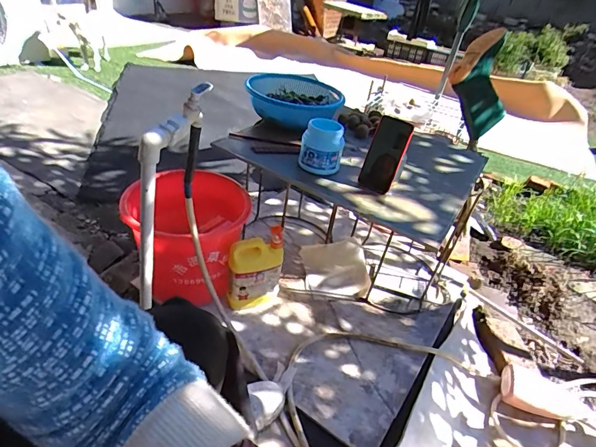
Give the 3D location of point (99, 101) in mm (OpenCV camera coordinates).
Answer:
(-1240, -765, 2458)

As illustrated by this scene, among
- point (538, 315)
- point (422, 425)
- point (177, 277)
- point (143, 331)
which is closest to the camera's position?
point (143, 331)

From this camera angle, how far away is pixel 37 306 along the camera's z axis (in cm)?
23.1

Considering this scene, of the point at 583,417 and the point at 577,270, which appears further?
the point at 577,270

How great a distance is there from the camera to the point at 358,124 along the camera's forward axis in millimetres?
1172

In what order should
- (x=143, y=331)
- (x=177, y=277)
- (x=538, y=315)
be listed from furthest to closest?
(x=538, y=315) → (x=177, y=277) → (x=143, y=331)

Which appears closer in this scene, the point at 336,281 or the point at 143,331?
the point at 143,331

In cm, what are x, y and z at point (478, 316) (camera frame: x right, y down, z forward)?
(61.0, 31.4, 132.8)

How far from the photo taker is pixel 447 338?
1.122 meters

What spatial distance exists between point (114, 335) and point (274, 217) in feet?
3.921

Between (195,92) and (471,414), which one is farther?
(471,414)

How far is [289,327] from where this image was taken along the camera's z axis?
3.542 feet

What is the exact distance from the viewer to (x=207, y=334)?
0.502 meters

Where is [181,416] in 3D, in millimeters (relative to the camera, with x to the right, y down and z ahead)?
(-84, 140, 285)

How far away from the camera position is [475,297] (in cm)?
138.3

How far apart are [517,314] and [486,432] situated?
49.5cm

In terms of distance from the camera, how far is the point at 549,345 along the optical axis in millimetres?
1292

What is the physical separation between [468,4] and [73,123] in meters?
2.024

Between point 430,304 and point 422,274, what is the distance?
123 mm

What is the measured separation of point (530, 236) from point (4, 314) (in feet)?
5.971

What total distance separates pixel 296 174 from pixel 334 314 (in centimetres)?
45.5

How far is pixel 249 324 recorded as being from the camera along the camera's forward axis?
3.499 ft

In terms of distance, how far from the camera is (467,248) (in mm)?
1564
